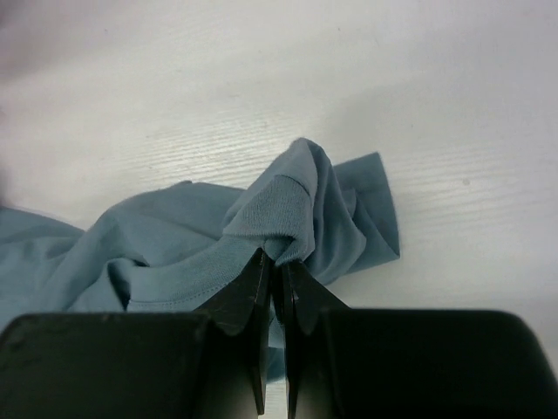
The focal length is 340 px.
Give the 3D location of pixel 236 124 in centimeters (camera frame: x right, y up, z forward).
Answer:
(-3.0, 6.4, 26.3)

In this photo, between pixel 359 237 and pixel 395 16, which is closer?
pixel 359 237

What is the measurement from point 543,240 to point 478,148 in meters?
0.068

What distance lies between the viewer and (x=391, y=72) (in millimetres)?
234

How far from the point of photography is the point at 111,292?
264 mm

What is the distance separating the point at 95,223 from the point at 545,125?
32.7cm

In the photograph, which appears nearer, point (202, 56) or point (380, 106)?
point (380, 106)

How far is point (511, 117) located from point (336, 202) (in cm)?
12.8

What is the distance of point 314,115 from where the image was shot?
0.247 meters

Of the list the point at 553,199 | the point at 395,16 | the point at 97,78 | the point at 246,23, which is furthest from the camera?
the point at 97,78

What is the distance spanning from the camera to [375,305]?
9.23 inches

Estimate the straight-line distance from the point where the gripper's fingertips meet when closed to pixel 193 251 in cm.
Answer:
11.1

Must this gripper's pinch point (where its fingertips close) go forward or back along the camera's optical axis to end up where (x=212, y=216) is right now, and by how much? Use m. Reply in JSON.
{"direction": "forward", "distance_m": 0.097}

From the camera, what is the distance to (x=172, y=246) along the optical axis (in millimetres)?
245

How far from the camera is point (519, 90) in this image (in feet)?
0.699

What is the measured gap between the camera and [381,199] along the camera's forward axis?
231 millimetres

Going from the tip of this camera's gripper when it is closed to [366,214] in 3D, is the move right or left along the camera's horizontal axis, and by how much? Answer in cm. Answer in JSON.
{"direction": "right", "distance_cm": 6.0}

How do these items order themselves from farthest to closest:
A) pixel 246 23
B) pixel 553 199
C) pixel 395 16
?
pixel 246 23
pixel 395 16
pixel 553 199

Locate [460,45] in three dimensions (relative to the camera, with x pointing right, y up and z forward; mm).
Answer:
(121, 106, 222)

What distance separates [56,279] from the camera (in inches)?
11.52

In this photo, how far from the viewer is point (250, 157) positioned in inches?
10.24

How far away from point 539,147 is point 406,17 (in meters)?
0.120

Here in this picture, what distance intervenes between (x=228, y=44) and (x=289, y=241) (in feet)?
0.644

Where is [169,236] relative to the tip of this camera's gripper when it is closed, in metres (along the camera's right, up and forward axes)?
(-0.076, 0.001, 0.097)

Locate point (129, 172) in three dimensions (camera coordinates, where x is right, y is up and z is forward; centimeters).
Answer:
(-12.3, 3.0, 28.8)

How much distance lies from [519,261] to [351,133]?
0.133 metres

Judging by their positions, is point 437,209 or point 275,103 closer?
point 437,209
